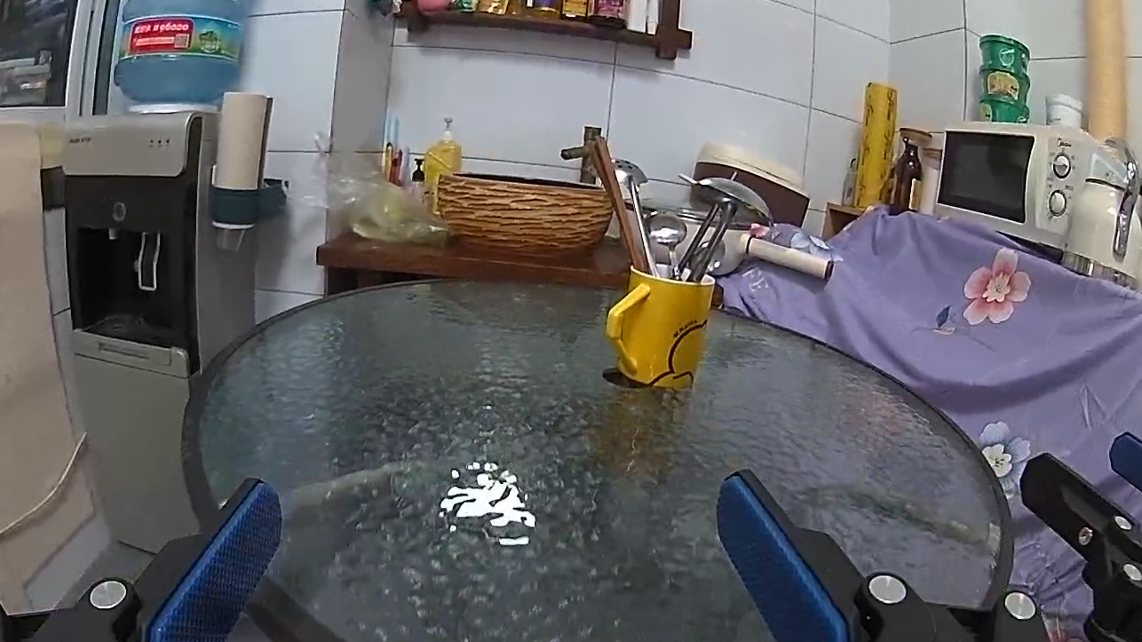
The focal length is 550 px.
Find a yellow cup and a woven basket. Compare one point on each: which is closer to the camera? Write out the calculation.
Yellow cup: at (658, 321), depth ≈ 48.4 cm
Woven basket: at (514, 213), depth ≈ 101.1 cm
Comparison: 48.4 < 101.1
Answer: yellow cup
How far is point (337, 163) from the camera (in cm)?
105.3
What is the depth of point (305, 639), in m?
0.191
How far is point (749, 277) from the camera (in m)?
1.011
